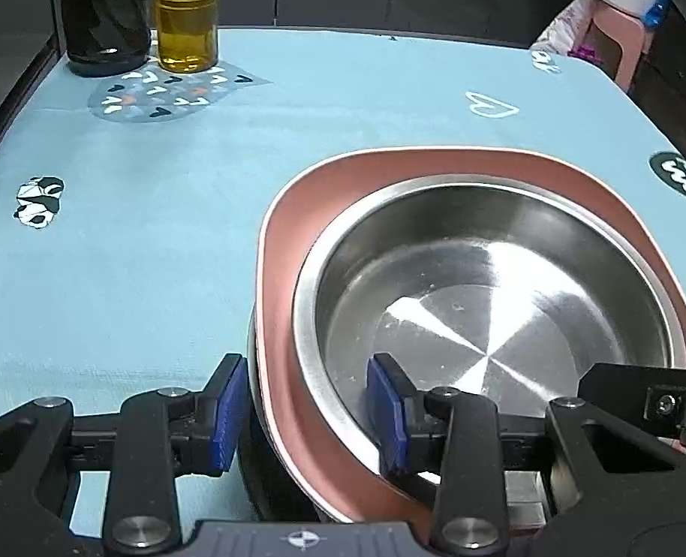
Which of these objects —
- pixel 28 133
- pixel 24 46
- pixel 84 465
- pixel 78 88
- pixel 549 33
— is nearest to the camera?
pixel 84 465

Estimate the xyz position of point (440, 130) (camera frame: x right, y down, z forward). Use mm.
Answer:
(78, -115, 426)

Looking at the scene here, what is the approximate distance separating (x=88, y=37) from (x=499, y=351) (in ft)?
1.37

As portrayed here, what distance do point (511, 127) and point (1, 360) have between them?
406mm

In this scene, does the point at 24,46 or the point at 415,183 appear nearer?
the point at 415,183

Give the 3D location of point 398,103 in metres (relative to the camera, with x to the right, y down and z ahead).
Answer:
(0.047, -0.143, 0.448)

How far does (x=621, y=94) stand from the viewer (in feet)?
1.76

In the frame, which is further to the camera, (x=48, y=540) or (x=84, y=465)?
(x=84, y=465)

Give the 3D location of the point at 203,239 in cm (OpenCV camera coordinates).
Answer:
(-7.9, -2.2, 31.1)

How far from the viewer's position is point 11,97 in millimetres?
590

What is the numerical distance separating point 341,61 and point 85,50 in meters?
0.23

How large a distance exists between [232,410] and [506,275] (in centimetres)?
12.1

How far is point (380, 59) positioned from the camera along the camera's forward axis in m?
0.51

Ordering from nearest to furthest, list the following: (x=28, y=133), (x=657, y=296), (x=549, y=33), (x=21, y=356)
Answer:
(x=657, y=296)
(x=21, y=356)
(x=28, y=133)
(x=549, y=33)

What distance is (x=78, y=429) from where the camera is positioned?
0.295ft

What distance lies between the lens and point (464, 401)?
0.11 metres

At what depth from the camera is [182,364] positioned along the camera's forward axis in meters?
0.25

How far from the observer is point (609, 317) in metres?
0.18

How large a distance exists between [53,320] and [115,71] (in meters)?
0.28

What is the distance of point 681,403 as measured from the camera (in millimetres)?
108

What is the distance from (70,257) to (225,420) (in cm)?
22.3

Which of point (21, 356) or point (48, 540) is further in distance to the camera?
point (21, 356)

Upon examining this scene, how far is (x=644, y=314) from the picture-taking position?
0.554 ft
